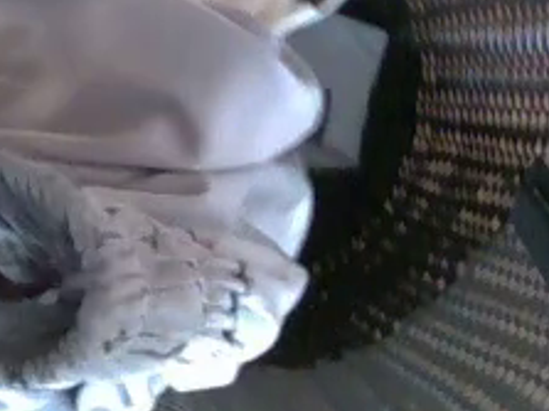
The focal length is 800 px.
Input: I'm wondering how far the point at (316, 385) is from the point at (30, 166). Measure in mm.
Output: roughly 401 millimetres
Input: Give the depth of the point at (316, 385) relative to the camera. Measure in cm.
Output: It's about 53 centimetres away.
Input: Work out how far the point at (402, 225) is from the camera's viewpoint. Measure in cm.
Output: Around 69 centimetres.
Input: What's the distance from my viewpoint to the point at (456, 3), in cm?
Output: Estimated at 68 centimetres.
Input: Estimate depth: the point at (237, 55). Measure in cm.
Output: Roughly 19 centimetres from the viewpoint.
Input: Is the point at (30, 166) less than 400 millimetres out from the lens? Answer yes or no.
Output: yes
